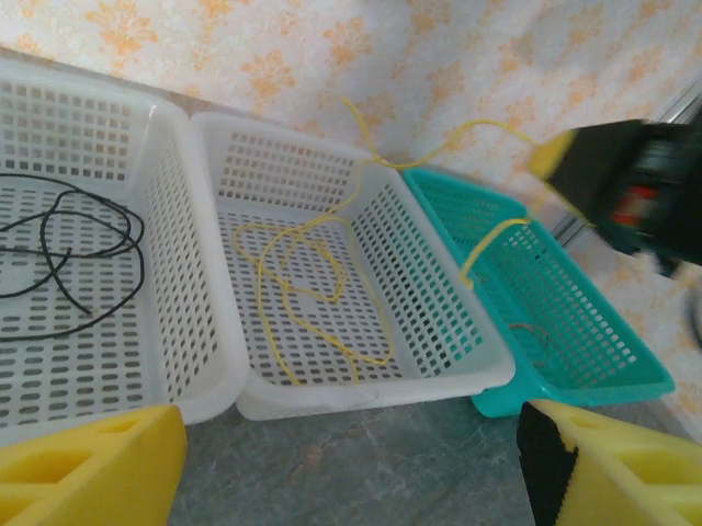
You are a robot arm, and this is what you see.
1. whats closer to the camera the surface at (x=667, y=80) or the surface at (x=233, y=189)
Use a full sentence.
For the surface at (x=667, y=80) versus the surface at (x=233, y=189), closer to the camera is the surface at (x=233, y=189).
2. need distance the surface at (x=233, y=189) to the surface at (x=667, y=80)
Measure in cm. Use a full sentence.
From the surface at (x=233, y=189) to the surface at (x=667, y=80) it is 65.9 centimetres.
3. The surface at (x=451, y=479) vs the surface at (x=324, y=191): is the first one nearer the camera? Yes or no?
Yes
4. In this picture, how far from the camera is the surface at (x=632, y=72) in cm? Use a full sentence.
From the lens, the surface at (x=632, y=72) is about 61.4 centimetres away.
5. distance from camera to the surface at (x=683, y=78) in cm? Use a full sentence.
From where the picture was taken, the surface at (x=683, y=78) is about 65.1 centimetres away.
